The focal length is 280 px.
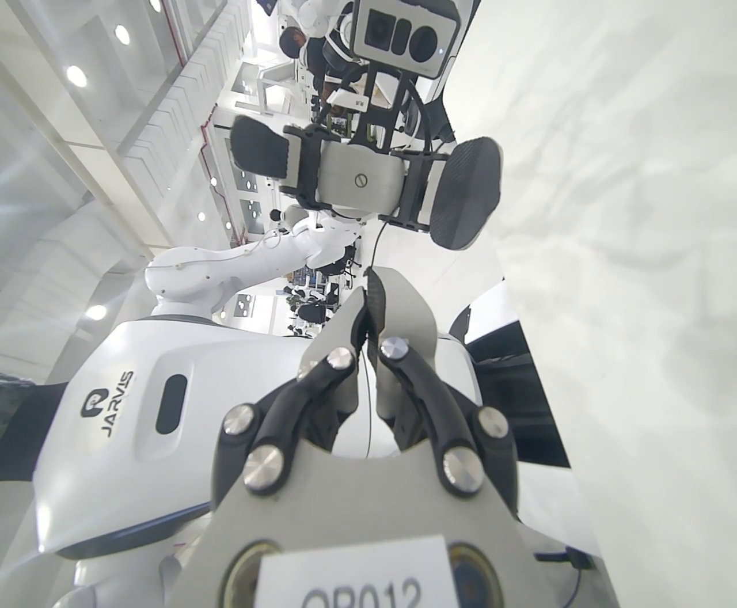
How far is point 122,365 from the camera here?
0.33 m

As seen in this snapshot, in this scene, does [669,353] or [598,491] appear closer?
[669,353]

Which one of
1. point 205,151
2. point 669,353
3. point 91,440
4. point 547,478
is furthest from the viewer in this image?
point 205,151

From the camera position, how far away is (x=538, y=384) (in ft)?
2.13

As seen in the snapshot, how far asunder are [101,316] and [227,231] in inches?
114.36

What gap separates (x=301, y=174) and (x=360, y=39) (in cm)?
9.1

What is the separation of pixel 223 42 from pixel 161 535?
7.45 meters

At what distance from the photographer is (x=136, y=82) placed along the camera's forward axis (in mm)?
4036

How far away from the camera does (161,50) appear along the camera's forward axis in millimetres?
4287

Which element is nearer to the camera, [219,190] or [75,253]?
[75,253]

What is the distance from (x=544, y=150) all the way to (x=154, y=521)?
1.874 ft

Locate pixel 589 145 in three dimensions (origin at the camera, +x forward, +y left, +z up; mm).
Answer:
(201, -169, 114)

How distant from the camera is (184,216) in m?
5.29

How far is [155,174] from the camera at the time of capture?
440.5cm

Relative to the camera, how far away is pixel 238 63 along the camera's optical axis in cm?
546.3

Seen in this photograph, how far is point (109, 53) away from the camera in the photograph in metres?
3.53

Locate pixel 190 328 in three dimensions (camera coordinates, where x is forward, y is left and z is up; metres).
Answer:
(0.401, 0.284, -0.058)

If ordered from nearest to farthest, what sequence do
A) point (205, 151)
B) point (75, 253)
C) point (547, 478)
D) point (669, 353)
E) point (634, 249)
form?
point (669, 353), point (634, 249), point (547, 478), point (75, 253), point (205, 151)

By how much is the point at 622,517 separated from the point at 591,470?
0.03 metres

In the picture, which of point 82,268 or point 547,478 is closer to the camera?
point 547,478

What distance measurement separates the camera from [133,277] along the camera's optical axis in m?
4.82

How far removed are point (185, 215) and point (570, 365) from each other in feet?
21.89

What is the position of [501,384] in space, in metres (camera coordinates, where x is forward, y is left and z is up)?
(0.737, -0.369, -0.263)
